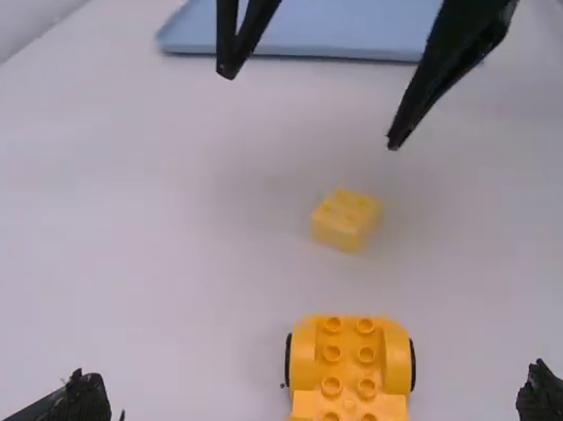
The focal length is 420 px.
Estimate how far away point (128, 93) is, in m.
0.42
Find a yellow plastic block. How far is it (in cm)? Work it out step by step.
Pixel: (347, 216)
Opposite edges: (316, 208), (373, 229)
Span in pixels = √((373 - 316)² + (229 - 208)²) = 61 px
Real span ≈ 3.9 cm
Depth = focal length · real span / span in pixels = 420 · 3.9 / 61 = 26.9 cm
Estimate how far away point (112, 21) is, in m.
0.55
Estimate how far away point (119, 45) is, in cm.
49.9
